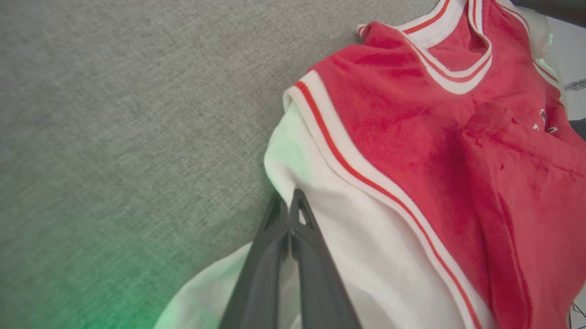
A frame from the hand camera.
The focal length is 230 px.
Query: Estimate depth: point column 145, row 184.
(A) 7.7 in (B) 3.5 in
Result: B
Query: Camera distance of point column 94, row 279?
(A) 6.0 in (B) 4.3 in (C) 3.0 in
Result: C
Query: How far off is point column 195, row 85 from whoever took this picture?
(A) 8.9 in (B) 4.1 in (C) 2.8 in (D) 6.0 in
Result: B
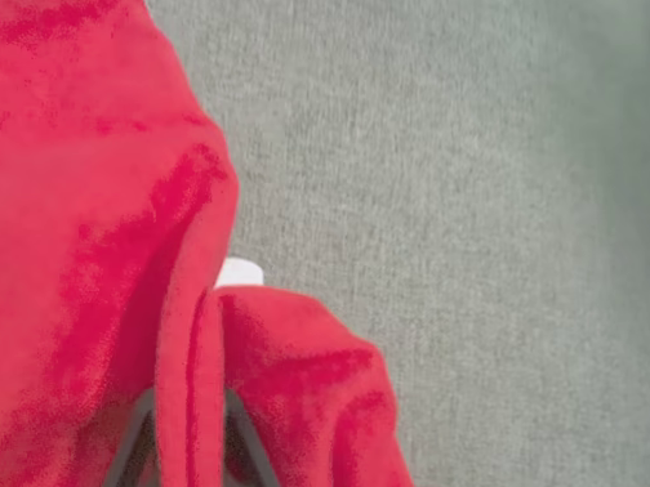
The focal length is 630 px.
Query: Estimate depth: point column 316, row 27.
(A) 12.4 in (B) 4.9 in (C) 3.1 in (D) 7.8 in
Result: D
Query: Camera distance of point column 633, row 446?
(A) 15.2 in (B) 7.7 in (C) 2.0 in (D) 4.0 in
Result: B
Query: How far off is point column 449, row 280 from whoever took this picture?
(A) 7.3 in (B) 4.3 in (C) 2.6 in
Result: A
